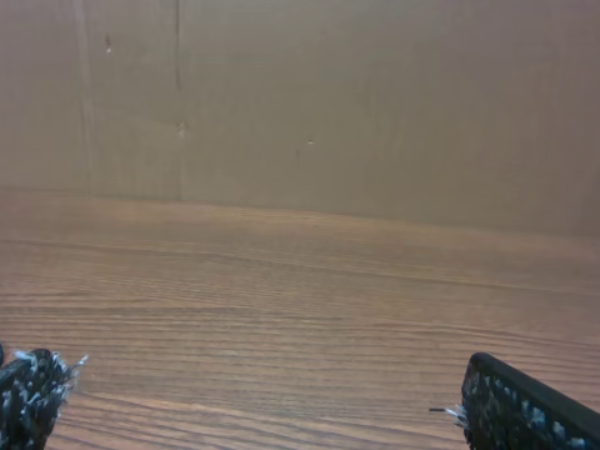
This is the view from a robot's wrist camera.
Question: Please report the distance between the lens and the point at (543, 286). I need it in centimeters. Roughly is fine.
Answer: 50 centimeters.

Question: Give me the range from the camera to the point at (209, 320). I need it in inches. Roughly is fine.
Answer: 15 inches.

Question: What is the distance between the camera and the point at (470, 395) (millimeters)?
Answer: 96 millimeters.

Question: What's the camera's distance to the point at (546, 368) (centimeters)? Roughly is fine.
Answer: 37 centimeters.

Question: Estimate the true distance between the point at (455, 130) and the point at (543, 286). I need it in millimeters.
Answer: 234 millimeters.

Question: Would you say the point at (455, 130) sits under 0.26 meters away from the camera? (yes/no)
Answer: No.

